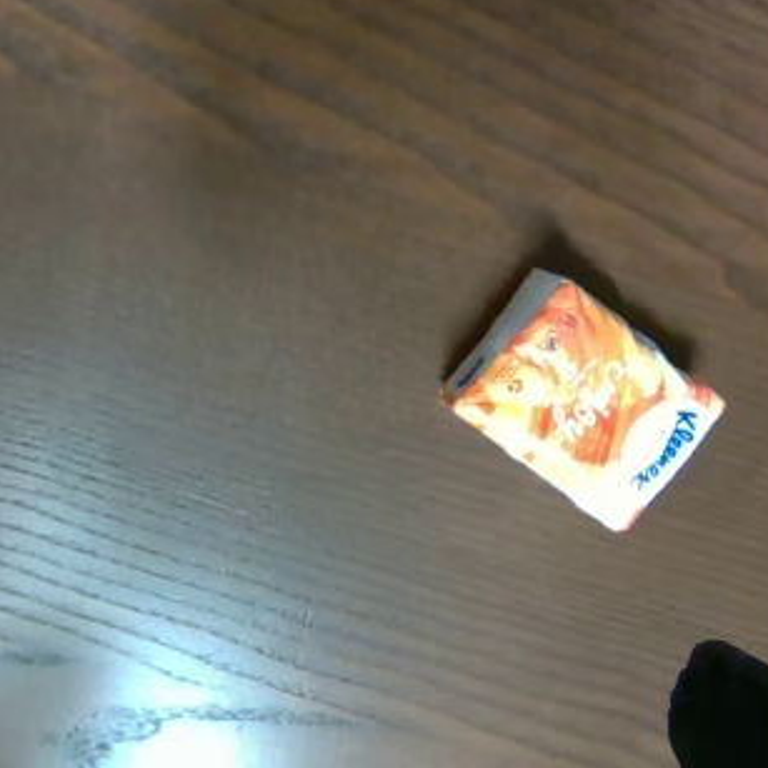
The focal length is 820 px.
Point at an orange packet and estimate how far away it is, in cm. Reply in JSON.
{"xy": [566, 386], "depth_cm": 24.7}
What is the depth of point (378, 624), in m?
0.287
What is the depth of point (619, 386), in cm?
24.8
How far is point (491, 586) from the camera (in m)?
0.288
